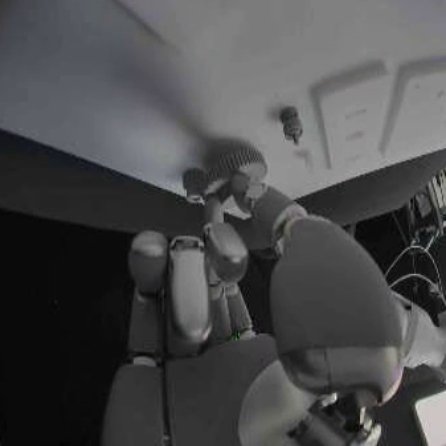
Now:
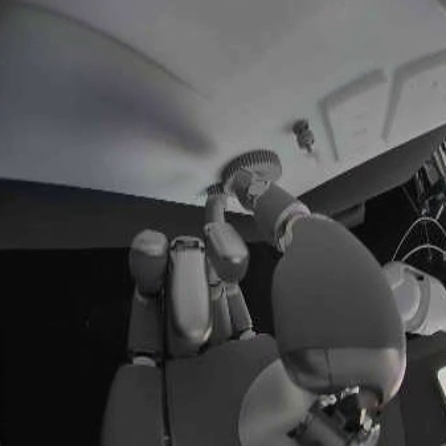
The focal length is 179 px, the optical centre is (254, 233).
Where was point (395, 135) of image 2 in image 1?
[393, 149]
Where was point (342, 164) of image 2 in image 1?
[334, 173]
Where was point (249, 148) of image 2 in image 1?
[231, 133]
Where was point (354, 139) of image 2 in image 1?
[348, 143]
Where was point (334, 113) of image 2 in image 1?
[327, 103]
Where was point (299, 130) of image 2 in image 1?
[287, 117]
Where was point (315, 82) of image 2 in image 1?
[308, 62]
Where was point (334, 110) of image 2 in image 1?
[327, 100]
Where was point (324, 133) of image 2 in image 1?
[317, 129]
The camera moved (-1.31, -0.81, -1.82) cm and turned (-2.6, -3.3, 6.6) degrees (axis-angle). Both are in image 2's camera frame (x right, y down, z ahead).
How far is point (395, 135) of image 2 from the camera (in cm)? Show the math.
In image 1: (393, 149)
Lens distortion: too large to triangulate
Estimated depth: about 17.6 cm
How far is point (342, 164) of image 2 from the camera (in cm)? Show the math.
In image 1: (334, 173)
Lens distortion: too large to triangulate
Estimated depth: about 23.1 cm
